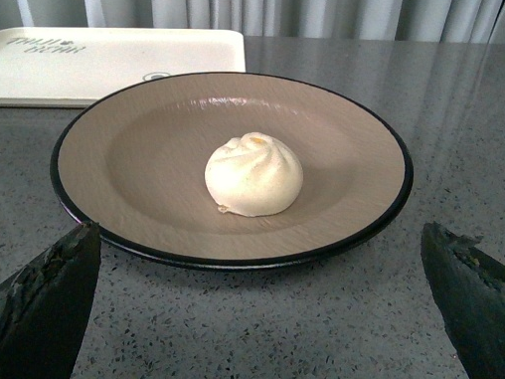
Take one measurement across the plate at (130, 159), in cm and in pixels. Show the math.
Physical size ≈ 20.6 cm
Edge pixels: (51, 171), (412, 171)
Size in the image = 412 − 51 = 361 px
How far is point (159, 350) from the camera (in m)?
0.184
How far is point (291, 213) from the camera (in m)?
0.242
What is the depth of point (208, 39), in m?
0.613
